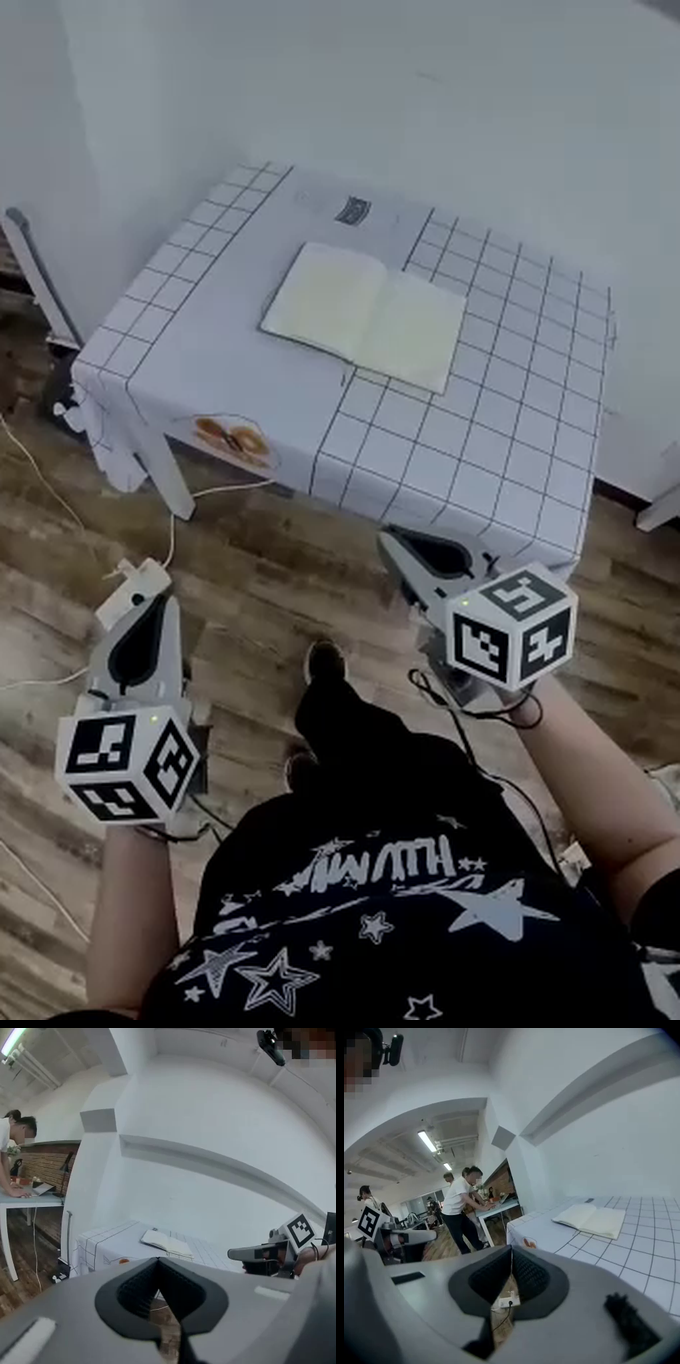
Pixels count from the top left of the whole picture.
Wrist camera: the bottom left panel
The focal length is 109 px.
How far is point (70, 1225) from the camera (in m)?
0.88
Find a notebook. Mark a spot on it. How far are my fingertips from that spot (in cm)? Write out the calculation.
Where the fingertips would meet: pixel (167, 1256), depth ≈ 11.0 cm
Notebook: pixel (166, 1243), depth ≈ 61.9 cm
Forward = object depth - fingertip depth = 61.9 - 11.0 = 50.9 cm
Right of the fingertips ≈ 3.5 cm
Down from the fingertips ≈ 16.6 cm
Straight-line distance = √(forward² + right² + down²) = √(50.9² + 3.5² + 16.6²) = 53.7 cm
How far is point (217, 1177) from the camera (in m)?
0.92
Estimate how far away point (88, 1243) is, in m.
0.40
